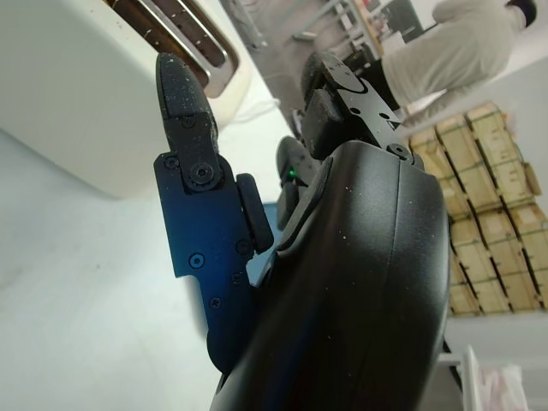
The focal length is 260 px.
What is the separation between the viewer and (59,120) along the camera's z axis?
186mm

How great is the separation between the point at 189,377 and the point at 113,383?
75 millimetres

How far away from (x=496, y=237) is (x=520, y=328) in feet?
3.86

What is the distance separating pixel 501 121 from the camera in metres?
2.54

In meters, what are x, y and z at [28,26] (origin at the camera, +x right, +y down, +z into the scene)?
(-0.134, -0.099, 0.140)

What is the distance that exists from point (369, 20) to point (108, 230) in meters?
2.75

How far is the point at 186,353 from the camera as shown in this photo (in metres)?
0.27

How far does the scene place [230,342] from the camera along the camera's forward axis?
67 millimetres

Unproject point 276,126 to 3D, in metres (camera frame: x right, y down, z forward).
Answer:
(0.023, -0.176, 0.598)

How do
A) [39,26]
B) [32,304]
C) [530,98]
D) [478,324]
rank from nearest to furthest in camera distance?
[39,26], [32,304], [530,98], [478,324]

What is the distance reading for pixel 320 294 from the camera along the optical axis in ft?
0.18

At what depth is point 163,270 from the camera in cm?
27.9

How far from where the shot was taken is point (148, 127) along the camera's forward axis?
0.18 m

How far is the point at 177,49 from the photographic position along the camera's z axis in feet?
0.57

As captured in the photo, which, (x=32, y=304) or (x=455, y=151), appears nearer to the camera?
(x=32, y=304)

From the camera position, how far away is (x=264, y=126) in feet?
1.82

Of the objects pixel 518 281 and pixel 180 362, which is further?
pixel 518 281

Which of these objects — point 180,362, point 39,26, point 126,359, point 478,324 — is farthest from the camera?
point 478,324

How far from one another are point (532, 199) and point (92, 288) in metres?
3.65

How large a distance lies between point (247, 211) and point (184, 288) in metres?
0.25

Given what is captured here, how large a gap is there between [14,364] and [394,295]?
0.840 ft

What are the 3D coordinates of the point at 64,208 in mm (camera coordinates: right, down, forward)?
(-180, 6, 229)

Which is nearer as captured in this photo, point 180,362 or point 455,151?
point 180,362
